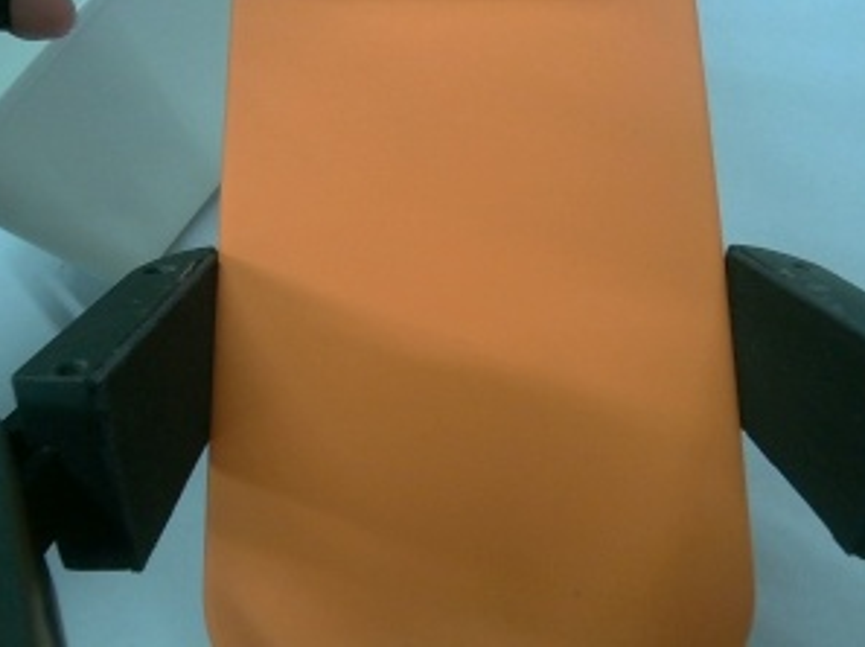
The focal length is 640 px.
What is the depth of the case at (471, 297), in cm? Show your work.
True size ≈ 7.1 cm
Opposite edges: (219, 297), (723, 297)
Size in the image = 723 - 219 = 504 px
Depth = focal length * true size / size in the image = 640 * 7.1 / 504 = 9.0 cm
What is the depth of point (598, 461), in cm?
8.5
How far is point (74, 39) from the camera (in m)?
0.222
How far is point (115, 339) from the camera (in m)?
0.068
